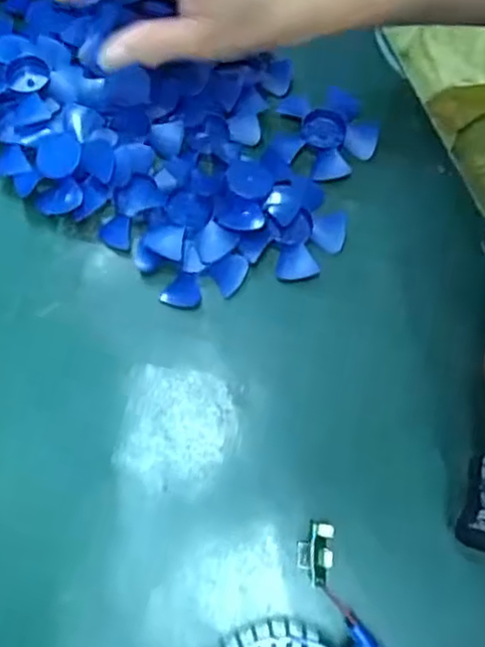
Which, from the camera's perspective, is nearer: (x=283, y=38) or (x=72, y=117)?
(x=283, y=38)

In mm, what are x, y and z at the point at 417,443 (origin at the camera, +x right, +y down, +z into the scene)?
(105, 70, 413)

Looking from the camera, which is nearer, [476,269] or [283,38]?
[283,38]

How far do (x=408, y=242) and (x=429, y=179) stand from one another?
0.050 meters

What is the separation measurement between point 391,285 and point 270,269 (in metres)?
0.080

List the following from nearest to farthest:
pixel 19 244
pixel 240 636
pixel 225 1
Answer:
1. pixel 225 1
2. pixel 240 636
3. pixel 19 244

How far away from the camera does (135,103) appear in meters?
0.435

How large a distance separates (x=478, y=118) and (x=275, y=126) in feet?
2.038

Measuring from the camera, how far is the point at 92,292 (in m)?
0.418

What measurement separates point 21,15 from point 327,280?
0.313 metres

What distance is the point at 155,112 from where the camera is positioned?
448mm

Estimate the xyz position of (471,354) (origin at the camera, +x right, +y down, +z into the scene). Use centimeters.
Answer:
(14.3, 1.6, 42.1)

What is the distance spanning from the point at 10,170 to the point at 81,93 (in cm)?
7.3

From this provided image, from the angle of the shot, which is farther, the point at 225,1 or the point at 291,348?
the point at 291,348

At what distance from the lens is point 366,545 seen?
39.9cm

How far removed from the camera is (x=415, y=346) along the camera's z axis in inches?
16.62

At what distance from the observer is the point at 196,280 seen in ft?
1.373

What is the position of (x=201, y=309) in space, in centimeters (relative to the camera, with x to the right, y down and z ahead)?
(-2.8, -1.2, 42.0)

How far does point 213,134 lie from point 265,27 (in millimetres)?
96

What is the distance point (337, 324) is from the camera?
1.391 feet

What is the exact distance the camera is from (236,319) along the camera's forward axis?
422 millimetres

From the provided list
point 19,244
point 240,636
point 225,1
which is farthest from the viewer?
point 19,244

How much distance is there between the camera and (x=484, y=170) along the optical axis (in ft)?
3.327
